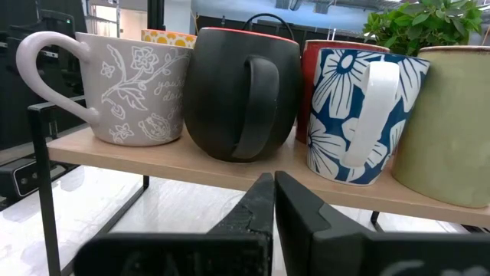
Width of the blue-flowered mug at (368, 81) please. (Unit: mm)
Looks like 69 mm.
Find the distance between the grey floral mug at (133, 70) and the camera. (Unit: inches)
Estimated at 7.4 in.
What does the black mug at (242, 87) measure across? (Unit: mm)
It measures about 94 mm.
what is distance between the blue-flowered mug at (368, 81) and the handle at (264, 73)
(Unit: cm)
Around 6.5 cm.
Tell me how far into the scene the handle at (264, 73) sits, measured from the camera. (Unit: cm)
It's 15.2 cm away.
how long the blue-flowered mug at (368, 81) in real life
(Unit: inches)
around 4.1 in
